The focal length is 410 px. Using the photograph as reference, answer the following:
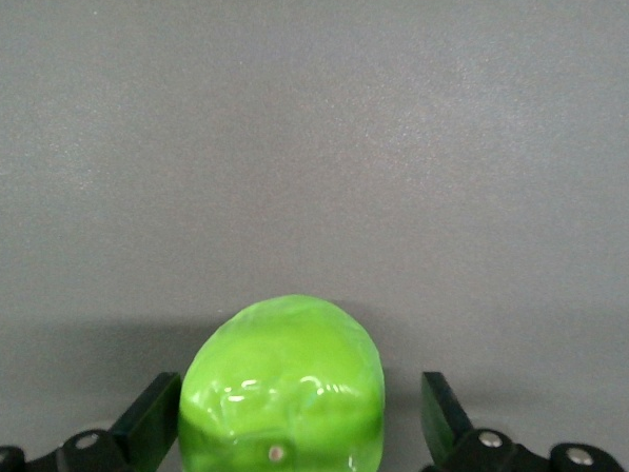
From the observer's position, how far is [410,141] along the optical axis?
184 millimetres

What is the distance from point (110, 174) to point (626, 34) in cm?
24.2

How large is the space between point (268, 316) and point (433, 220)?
8.8 cm

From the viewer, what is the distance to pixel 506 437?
102 mm

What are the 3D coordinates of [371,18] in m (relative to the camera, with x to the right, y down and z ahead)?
(0.026, -0.098, 0.184)

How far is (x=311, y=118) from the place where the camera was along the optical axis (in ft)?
0.605

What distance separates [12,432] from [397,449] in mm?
177

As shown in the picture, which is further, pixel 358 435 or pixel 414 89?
pixel 414 89

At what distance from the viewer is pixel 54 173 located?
18.6 cm

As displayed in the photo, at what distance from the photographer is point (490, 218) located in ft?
0.601

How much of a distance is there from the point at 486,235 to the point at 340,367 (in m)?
0.097

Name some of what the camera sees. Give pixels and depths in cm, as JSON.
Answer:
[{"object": "apple", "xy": [281, 394], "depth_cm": 12.2}]

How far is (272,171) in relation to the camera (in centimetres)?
18.4

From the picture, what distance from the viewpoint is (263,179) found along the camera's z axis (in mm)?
184

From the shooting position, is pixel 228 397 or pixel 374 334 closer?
pixel 228 397

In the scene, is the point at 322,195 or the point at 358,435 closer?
the point at 358,435

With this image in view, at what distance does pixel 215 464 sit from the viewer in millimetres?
120

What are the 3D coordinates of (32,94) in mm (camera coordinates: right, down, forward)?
(-128, -64, 186)
